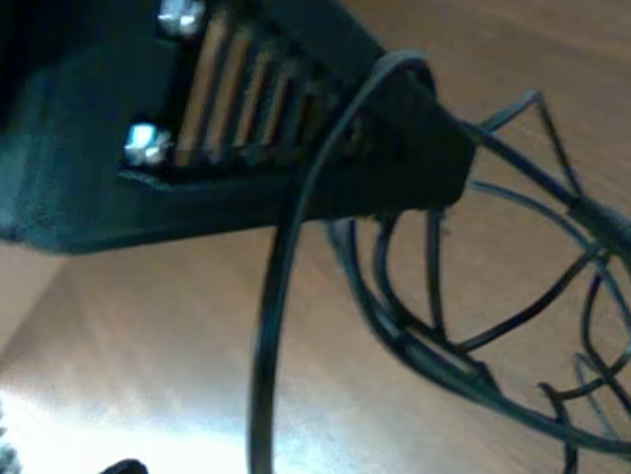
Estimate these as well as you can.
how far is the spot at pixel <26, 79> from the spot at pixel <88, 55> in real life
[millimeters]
9 mm.

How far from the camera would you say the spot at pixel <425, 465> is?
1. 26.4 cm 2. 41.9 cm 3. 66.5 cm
2.

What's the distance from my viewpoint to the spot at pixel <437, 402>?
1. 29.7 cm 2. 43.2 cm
2.

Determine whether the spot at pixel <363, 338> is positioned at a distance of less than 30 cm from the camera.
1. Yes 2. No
2.

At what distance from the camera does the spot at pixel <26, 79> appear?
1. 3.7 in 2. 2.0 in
1.

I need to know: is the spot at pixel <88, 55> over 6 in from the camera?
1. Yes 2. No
2.

